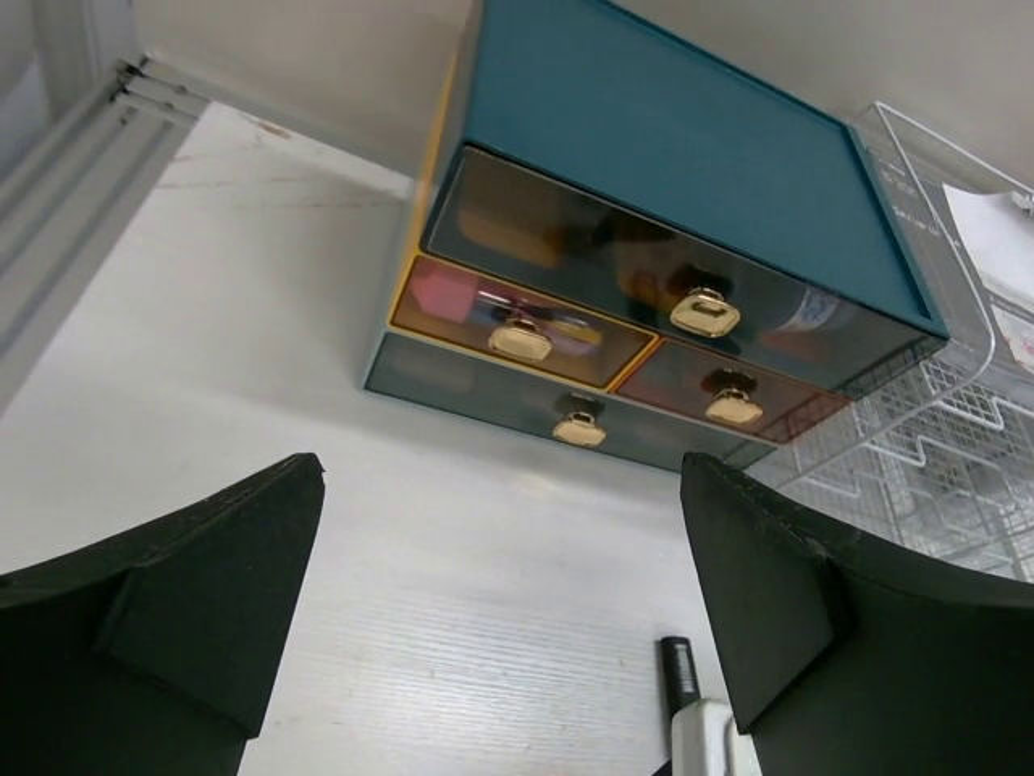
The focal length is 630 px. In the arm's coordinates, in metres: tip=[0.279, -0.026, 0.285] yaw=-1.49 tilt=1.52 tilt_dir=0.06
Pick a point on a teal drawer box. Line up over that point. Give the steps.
Teal drawer box: at (679, 243)
Where the gripper would land: (317, 692)
Offset right in the image ≈ 0.119 m
Offset up in the image ≈ 0.187 m
Image right, in the arm's axes = (cos(yaw), sin(yaw)) = (cos(-1.49), sin(-1.49)) = (0.081, -0.997)
Image up, in the arm's axes = (-sin(yaw), cos(yaw)) = (0.997, 0.081)
Move = offset right × image right + offset up × image up = 0.119 × (0.081, -0.997) + 0.187 × (0.997, 0.081) = (0.196, -0.103) m
New position = tip + move = (0.279, -0.026) + (0.196, -0.103) = (0.475, -0.129) m
Length of the move = √(0.196² + (-0.103)²) = 0.221 m
Lined up to begin with (within 0.02 m)? 0.221 ≥ 0.02, so no
